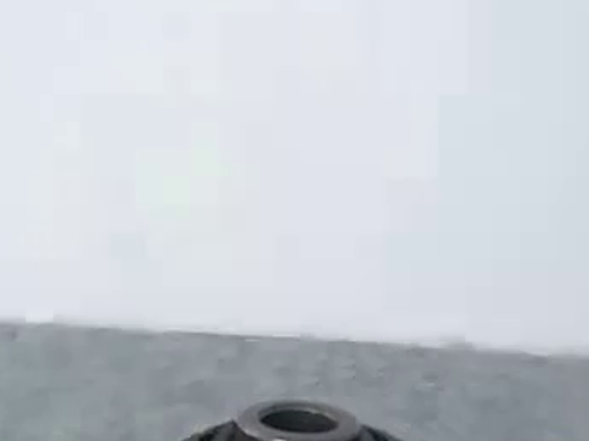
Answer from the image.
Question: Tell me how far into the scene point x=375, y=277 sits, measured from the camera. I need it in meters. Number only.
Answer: 0.376

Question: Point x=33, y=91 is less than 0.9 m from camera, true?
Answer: yes

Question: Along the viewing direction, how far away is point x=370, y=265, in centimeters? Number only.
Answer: 37.3

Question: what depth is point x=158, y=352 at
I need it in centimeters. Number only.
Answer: 39.2

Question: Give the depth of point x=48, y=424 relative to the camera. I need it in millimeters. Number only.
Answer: 347

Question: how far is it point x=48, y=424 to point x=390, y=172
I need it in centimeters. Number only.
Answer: 19.0

